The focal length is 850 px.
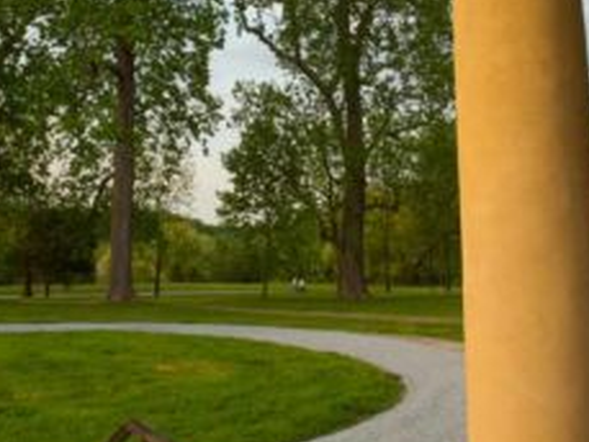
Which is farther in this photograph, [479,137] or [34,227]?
[34,227]

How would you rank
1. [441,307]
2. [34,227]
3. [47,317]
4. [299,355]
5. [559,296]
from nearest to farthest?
[559,296], [299,355], [47,317], [441,307], [34,227]

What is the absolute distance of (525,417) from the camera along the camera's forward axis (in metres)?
4.75

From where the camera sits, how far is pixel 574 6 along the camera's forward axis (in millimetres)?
4929

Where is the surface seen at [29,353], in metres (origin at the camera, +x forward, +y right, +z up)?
(24.33, -7.40, -3.60)

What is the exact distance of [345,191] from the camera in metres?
54.0

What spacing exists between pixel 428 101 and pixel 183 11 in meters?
18.2

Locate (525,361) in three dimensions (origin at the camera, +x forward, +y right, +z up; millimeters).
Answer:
(4756, 1257, -739)

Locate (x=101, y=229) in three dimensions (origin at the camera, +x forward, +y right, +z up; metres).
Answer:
(74.55, -16.84, -0.57)

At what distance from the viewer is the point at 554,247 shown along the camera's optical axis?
4736 millimetres

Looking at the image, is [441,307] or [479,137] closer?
[479,137]

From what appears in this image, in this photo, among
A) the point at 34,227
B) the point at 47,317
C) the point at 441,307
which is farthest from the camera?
the point at 34,227

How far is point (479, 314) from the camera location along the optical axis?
4.87 meters

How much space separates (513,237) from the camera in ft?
15.5

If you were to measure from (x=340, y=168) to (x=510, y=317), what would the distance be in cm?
5421

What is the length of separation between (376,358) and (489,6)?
21580 millimetres

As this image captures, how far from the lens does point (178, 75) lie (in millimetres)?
44172

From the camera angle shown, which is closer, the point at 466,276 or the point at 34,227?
the point at 466,276

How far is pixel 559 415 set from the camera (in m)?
4.74

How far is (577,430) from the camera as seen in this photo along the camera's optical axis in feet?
15.6

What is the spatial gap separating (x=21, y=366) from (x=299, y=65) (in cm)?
3470

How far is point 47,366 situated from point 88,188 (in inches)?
1819

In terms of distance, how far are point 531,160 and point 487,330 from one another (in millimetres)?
980
